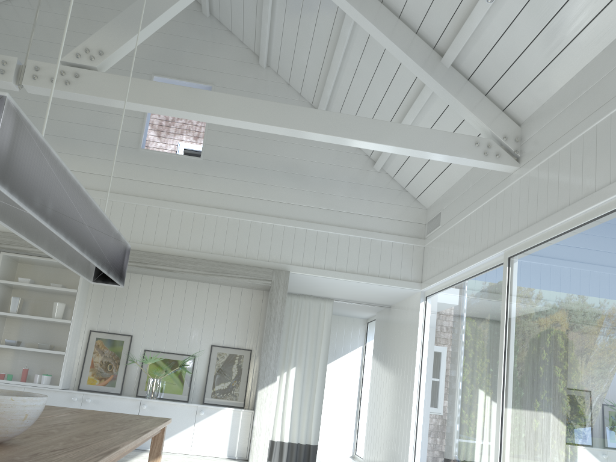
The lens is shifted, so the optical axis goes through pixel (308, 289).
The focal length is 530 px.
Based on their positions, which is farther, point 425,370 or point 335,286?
point 335,286

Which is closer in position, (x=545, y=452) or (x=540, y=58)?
(x=545, y=452)

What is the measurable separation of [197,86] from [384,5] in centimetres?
299

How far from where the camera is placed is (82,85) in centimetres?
405

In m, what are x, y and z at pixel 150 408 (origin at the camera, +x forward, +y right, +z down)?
(5.97, -1.78, 1.34)

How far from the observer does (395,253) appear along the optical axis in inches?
259

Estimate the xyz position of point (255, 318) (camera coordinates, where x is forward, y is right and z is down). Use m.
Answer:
(6.57, -0.65, 0.36)

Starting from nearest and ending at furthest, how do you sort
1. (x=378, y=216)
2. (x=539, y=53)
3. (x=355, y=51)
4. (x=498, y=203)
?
(x=539, y=53) < (x=498, y=203) < (x=355, y=51) < (x=378, y=216)

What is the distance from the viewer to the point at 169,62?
21.7 ft

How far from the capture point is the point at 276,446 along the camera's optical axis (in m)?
7.31

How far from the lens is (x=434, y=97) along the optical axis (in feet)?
16.4

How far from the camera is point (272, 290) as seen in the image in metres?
6.22

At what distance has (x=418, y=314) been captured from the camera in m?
6.53

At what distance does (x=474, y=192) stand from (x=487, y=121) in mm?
963

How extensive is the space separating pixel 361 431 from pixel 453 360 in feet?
13.8

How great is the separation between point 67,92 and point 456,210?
3863 millimetres

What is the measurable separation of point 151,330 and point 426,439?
3.44 meters

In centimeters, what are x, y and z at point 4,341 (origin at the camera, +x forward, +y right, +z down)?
(628, -360, 63)

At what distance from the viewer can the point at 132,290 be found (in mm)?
6434

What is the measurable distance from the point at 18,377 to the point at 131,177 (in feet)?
8.87

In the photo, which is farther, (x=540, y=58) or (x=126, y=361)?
(x=126, y=361)

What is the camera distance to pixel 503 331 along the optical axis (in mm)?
4350

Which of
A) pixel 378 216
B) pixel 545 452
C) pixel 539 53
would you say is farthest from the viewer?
pixel 378 216
